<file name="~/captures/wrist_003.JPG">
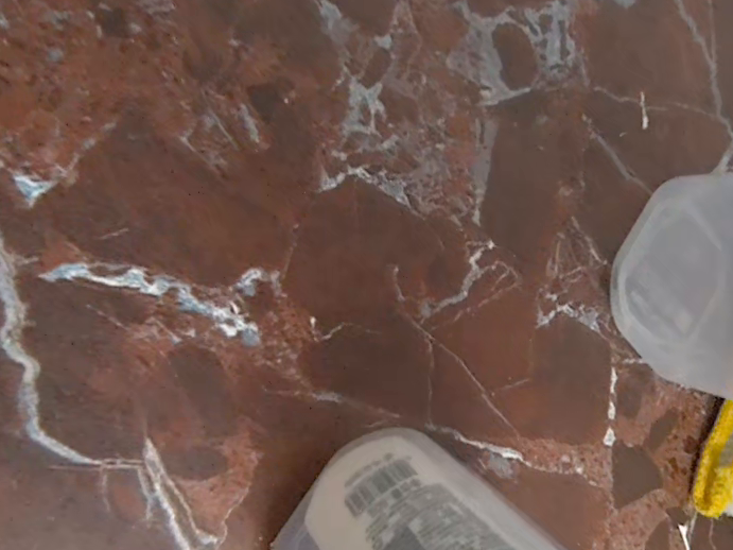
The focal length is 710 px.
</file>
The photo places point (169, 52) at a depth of 186 mm.
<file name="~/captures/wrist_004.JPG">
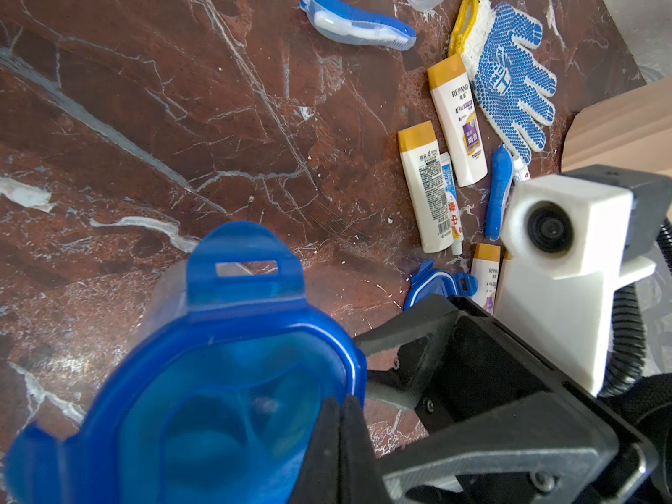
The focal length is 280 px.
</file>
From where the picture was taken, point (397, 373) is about 168 mm away.
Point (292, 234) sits 236 mm from the camera.
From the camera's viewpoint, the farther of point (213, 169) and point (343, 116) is point (343, 116).
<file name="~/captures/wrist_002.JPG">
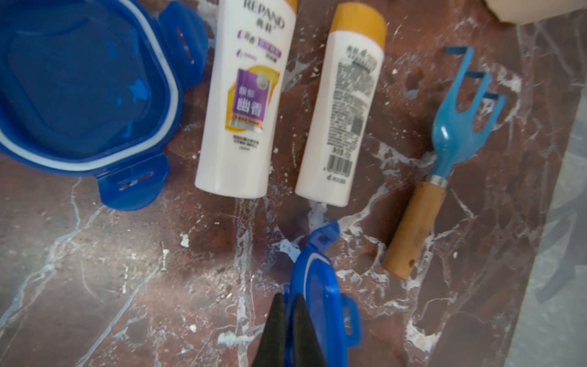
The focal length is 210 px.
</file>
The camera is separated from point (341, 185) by 133 mm.
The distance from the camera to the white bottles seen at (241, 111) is 104 mm.
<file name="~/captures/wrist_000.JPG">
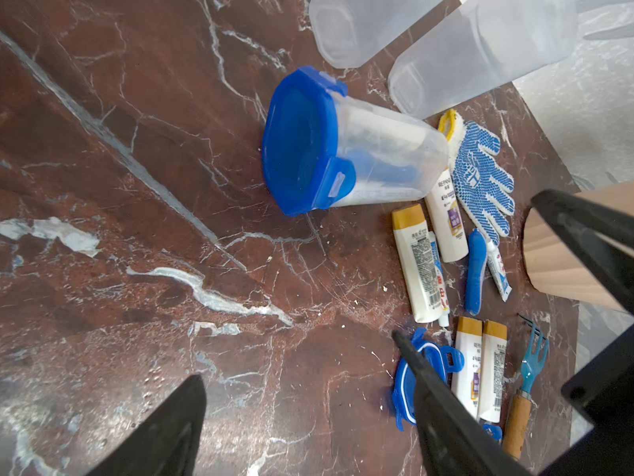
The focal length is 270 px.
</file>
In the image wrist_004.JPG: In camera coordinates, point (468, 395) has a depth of 147 mm.
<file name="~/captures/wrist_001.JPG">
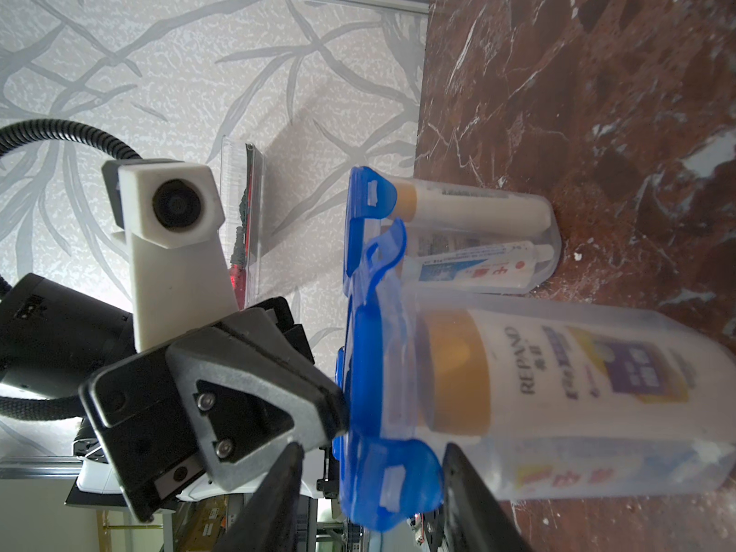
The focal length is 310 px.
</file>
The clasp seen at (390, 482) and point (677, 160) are 182 mm apart.
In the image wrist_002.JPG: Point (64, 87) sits 98 mm from the camera.
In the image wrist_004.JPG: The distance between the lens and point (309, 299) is 252 mm.
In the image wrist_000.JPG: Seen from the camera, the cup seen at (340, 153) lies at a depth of 160 mm.
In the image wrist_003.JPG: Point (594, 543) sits 262 mm from the camera.
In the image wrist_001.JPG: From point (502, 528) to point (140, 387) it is 137 mm.
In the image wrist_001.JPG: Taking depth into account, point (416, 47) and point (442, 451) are 779 mm apart.
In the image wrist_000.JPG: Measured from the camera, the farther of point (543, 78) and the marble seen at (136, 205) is point (543, 78).
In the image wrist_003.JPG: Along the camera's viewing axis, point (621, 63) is 250 mm out.
